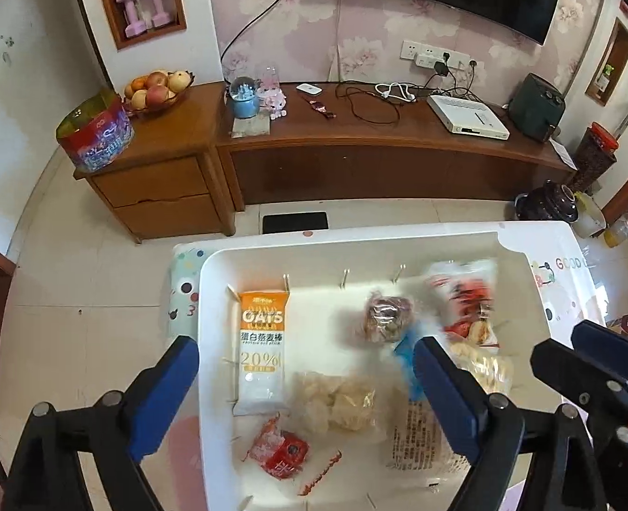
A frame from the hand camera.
depth of the spot at (504, 73) = 38in.
pixel of the white tray = (212, 365)
the small red wrapped candy at pixel (280, 452) camera depth = 8in.
pale puffed-snack bag visible = 1.
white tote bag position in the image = Can't see any white tote bag.
